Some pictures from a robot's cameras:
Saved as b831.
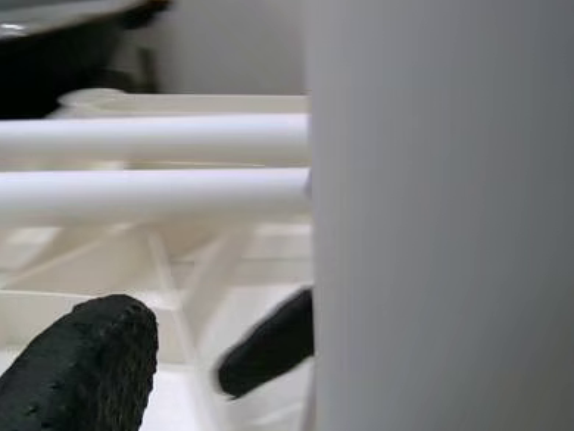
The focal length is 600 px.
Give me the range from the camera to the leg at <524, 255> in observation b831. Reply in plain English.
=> Close to 52 mm.
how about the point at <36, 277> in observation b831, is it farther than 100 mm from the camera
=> Yes
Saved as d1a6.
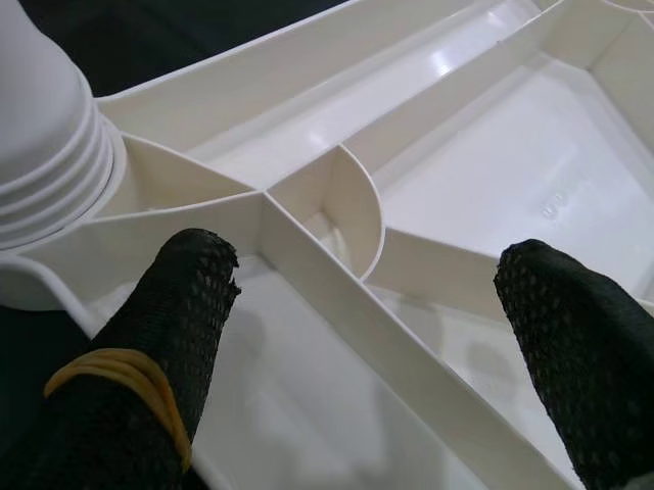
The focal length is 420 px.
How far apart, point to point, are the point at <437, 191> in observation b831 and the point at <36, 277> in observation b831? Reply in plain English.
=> My estimate is 296 mm.
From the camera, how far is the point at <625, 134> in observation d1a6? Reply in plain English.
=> 259 mm or so.
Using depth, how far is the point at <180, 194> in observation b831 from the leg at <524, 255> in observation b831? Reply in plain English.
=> ~288 mm
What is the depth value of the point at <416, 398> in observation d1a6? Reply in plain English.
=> About 138 mm from the camera.
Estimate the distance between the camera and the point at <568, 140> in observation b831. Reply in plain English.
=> I'd estimate 46 mm.
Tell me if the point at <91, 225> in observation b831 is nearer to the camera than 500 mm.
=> Yes
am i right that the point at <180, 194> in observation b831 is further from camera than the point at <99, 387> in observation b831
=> Yes
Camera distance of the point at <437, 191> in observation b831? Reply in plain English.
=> Maybe 52 mm.
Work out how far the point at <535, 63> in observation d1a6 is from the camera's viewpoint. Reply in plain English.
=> About 282 mm from the camera.
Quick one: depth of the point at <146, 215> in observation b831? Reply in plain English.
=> The point at <146, 215> in observation b831 sits about 328 mm away.
